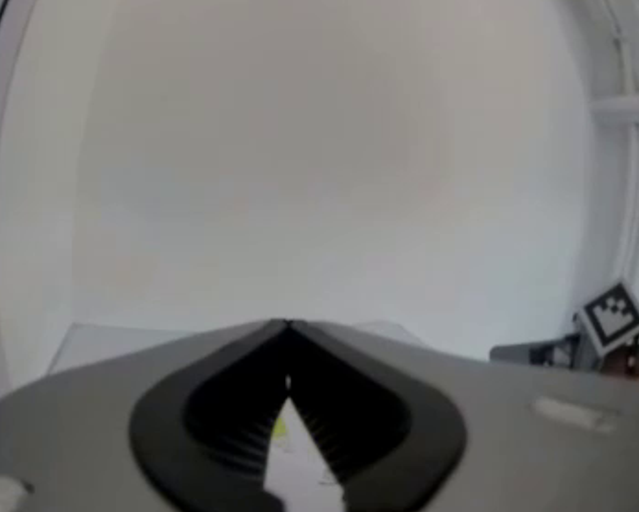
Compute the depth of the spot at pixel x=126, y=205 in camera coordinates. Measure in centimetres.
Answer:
40.5
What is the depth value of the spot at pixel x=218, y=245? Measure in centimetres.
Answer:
49.8
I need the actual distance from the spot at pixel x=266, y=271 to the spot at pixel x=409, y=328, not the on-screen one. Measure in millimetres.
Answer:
460
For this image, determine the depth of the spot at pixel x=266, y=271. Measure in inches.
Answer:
21.8
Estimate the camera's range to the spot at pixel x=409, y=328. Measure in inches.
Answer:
31.0
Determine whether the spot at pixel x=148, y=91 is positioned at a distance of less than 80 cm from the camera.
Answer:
yes
